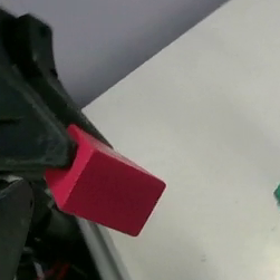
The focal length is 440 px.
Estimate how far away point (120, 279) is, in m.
0.52
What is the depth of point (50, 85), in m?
0.24
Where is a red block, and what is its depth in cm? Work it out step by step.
Location: (104, 187)
Edge pixels: (68, 167), (149, 216)
Size in pixels = sqrt((149 - 68)**2 + (216 - 167)**2) = 95 px
Real size ~ 4.3 cm
Distance from the camera = focal length * real size / size in pixels = 440 * 4.3 / 95 = 19.9 cm
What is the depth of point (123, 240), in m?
0.55
